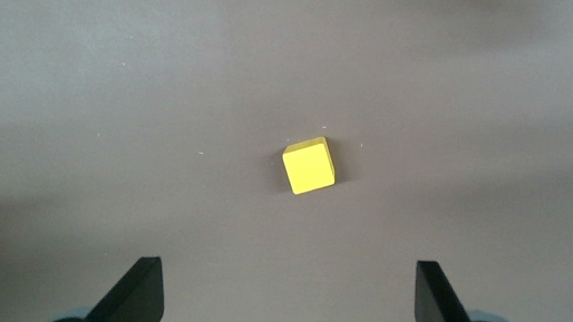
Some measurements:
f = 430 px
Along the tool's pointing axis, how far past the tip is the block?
31.7 centimeters.

